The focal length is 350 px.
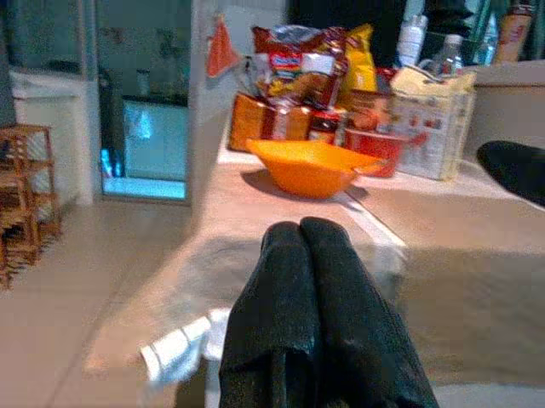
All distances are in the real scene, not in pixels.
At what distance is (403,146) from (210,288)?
1.488ft

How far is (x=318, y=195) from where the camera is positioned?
0.447 meters

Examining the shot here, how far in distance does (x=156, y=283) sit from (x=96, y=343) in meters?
0.072

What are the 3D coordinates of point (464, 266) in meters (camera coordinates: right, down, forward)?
(0.191, 0.062, 0.348)

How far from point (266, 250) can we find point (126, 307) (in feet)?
0.888

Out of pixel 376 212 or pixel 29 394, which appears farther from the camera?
pixel 29 394

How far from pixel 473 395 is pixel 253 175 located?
1.369 ft

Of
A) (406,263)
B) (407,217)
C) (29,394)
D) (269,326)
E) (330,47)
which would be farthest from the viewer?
(29,394)

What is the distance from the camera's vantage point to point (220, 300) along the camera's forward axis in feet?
1.048

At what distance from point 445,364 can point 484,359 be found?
4.3 centimetres

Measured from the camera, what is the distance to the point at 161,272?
0.304 m

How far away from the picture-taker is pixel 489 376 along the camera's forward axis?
0.409 meters

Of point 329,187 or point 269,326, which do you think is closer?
point 269,326

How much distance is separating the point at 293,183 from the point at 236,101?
322 millimetres

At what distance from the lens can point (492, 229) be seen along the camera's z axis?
41.6 centimetres

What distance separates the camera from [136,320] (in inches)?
11.23

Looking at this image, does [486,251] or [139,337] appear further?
[486,251]

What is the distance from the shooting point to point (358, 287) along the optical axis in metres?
0.066

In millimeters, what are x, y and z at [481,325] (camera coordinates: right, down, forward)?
(225, 130, 374)

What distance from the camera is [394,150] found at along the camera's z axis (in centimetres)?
60.9

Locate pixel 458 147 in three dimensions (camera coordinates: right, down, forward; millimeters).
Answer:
(344, -109, 646)

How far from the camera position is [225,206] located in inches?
15.83

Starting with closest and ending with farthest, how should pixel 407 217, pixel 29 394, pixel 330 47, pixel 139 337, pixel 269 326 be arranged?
pixel 269 326 < pixel 139 337 < pixel 407 217 < pixel 330 47 < pixel 29 394
